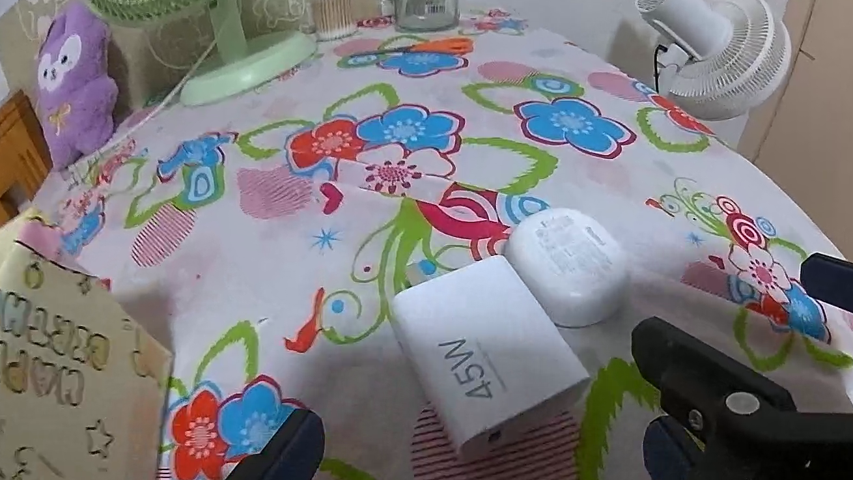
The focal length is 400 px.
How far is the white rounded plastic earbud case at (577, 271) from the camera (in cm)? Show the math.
True size ≈ 5.1 cm
Endpoints: (535, 214), (610, 316)
Apparent size = √((610 − 535)² + (316 − 214)²) = 127 px
Depth = focal length × true size / apparent size = 400 × 5.1 / 127 = 16.1 cm
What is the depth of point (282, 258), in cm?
17.5
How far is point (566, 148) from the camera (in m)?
0.231
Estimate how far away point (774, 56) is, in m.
0.414
